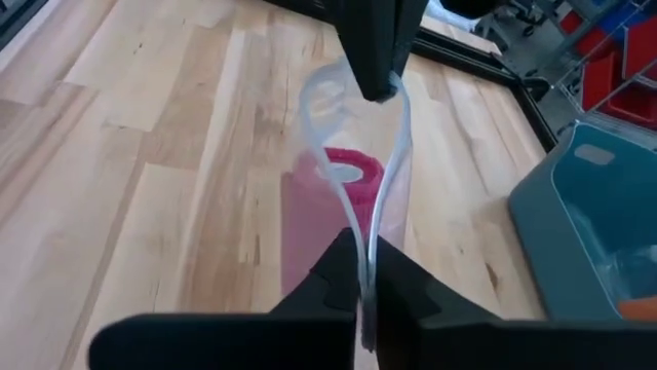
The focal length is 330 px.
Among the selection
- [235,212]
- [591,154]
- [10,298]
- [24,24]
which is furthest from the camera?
[591,154]

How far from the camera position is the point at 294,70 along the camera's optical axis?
43.3 cm

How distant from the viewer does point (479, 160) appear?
1.562ft

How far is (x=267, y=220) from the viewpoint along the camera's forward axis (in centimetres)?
29.6

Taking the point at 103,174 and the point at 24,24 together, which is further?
the point at 24,24

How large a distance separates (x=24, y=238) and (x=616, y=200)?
0.638 meters

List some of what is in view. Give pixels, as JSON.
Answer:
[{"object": "roll", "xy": [329, 215]}]

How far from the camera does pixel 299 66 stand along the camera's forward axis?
1.452 ft

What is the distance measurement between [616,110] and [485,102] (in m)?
2.751

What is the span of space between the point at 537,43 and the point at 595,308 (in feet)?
13.609

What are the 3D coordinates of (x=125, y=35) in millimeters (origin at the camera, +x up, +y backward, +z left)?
(163, -358, 222)

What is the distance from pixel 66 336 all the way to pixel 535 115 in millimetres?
708

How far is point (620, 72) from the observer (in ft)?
7.819

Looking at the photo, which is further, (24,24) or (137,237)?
(24,24)

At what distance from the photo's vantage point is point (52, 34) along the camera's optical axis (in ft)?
1.059

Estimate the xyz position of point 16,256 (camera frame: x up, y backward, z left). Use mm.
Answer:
(-45, -213, 203)

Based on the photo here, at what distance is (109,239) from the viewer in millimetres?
239

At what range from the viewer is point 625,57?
93.51 inches
